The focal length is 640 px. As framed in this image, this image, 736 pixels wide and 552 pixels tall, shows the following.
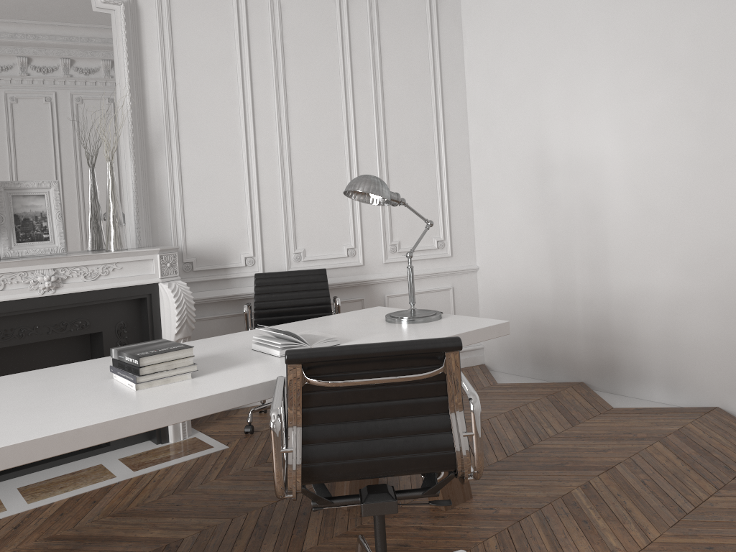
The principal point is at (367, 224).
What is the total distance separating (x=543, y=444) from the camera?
333 centimetres

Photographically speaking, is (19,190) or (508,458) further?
(19,190)

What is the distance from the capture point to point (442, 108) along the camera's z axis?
16.4ft

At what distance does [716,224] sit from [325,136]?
102 inches

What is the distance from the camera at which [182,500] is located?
2.93 m

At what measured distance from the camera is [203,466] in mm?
3333

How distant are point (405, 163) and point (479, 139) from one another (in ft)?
2.10

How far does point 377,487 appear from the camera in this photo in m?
1.93

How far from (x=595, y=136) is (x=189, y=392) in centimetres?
328

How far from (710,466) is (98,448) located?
3.18 meters

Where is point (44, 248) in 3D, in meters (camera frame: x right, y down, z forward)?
(-1.83, 0.14, 3.60)

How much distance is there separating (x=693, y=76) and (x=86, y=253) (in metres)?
3.67

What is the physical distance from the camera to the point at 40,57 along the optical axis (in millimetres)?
3689

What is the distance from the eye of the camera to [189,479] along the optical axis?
3.16 meters

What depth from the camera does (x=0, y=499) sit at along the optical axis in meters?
3.06

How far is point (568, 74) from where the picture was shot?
4380 millimetres

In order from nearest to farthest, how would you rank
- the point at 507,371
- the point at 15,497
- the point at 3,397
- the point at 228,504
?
1. the point at 3,397
2. the point at 228,504
3. the point at 15,497
4. the point at 507,371

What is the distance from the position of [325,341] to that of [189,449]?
5.17ft

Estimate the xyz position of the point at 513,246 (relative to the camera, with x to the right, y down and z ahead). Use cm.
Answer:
(111, 17, 483)

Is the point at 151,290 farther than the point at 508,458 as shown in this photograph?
Yes

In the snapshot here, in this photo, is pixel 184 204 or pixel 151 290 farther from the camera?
pixel 184 204

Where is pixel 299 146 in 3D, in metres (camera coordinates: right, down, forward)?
(-0.49, -0.55, 4.53)

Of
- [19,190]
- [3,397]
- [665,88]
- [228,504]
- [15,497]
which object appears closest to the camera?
[3,397]
